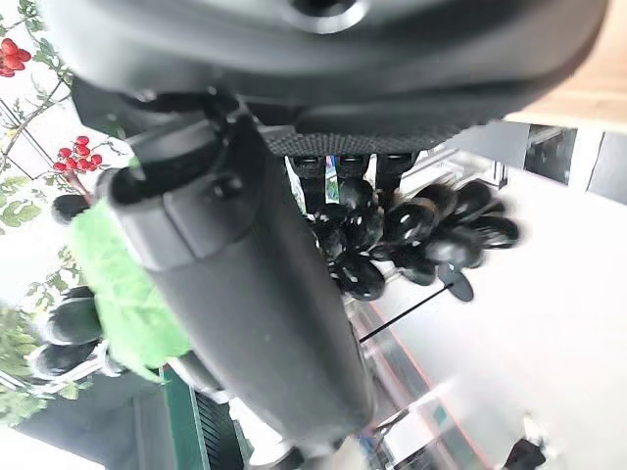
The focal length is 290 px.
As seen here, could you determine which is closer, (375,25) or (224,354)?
(375,25)

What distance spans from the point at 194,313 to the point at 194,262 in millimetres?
15

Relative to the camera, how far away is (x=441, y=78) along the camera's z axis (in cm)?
5.2

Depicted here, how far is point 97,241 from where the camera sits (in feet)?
0.450

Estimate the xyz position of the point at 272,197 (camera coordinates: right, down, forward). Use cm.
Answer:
(-0.9, -1.1, 6.9)

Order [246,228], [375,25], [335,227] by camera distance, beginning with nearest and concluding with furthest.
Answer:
1. [375,25]
2. [246,228]
3. [335,227]

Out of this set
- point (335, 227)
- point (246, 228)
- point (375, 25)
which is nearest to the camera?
point (375, 25)

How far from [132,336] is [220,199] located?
0.384 ft

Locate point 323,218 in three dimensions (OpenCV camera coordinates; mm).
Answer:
(6, -12, 142)

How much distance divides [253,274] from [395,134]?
0.047 meters

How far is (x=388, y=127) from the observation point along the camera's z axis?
2.59 inches

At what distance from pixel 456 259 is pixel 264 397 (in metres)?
0.097

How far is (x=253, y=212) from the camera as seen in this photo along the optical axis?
6.5 centimetres

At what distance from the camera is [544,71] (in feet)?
0.173

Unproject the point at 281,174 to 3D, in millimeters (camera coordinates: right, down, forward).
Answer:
(-7, -17, 73)

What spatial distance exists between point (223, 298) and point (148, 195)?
28mm

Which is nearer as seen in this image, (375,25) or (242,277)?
(375,25)

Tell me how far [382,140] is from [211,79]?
0.134 ft

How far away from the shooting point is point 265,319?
0.077m

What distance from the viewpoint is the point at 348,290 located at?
14.3 cm

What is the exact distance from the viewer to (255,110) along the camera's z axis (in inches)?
2.42

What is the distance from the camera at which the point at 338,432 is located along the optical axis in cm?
10.4

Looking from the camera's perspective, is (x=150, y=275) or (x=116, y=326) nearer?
(x=150, y=275)
